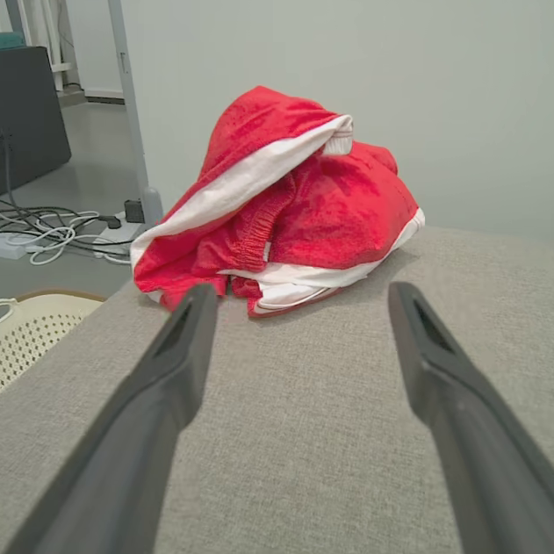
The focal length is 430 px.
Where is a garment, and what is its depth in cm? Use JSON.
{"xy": [295, 213], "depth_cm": 32.5}
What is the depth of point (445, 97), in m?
0.680
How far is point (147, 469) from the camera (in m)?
0.066
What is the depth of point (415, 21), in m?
0.641
